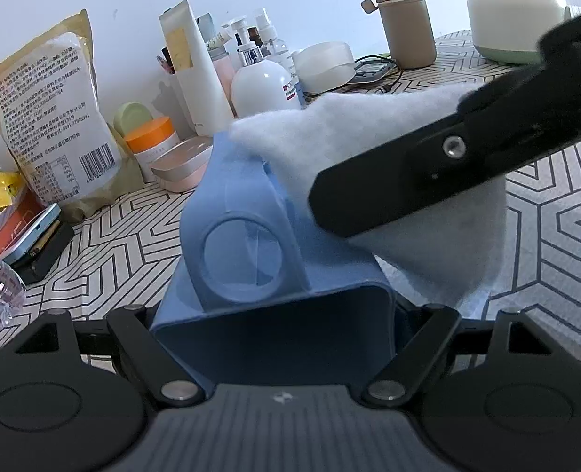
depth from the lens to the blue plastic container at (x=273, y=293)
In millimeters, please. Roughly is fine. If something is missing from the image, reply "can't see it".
97
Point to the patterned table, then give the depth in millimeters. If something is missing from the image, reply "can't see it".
(x=560, y=246), 163 mm
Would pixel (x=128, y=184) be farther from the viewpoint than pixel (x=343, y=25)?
No
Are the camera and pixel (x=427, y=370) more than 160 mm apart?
No
